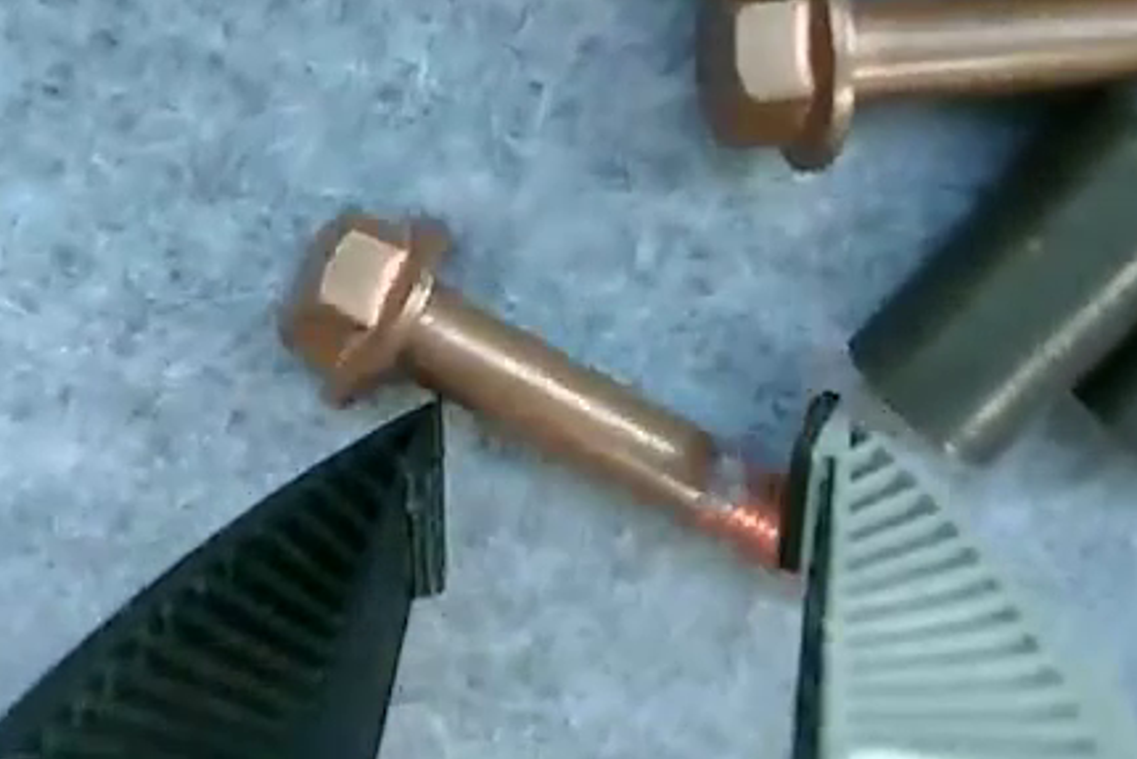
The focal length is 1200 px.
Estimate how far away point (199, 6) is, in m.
0.106
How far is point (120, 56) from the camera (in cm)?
10.7
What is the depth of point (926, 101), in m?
0.108
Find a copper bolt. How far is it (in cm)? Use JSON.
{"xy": [509, 374], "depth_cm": 11.3}
